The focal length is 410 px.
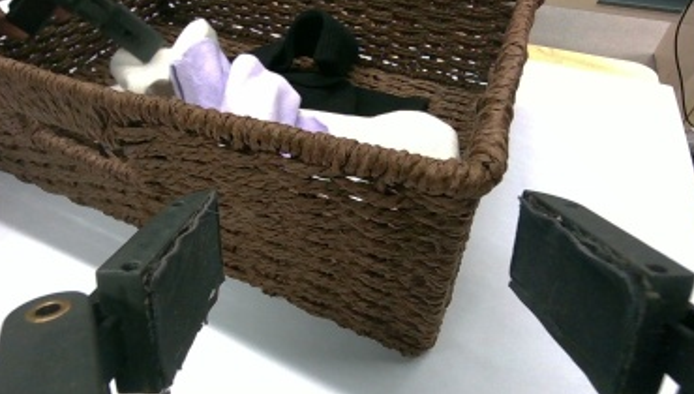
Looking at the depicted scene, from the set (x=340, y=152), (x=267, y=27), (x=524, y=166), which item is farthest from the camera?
(x=267, y=27)

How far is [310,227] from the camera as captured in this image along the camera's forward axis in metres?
0.160

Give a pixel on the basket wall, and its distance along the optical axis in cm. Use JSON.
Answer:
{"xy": [310, 197], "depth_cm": 14.4}

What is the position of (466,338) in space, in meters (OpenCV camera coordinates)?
(0.058, 0.069, 0.204)

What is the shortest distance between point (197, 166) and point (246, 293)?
87 millimetres

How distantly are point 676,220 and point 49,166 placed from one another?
39.3 centimetres

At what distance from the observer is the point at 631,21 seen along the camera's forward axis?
1.875 m

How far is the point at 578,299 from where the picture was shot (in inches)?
3.01

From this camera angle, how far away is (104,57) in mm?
386

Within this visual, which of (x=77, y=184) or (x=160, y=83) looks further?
(x=160, y=83)

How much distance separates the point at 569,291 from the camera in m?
0.079

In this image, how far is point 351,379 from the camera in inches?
7.42

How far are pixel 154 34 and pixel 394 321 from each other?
25.4 cm

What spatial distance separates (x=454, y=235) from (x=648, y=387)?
0.202ft

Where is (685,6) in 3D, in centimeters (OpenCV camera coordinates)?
(91.1, -51.4, 111.8)

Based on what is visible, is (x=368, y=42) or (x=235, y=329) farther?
(x=368, y=42)

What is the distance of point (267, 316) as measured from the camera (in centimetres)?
20.9

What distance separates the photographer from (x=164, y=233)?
75 mm
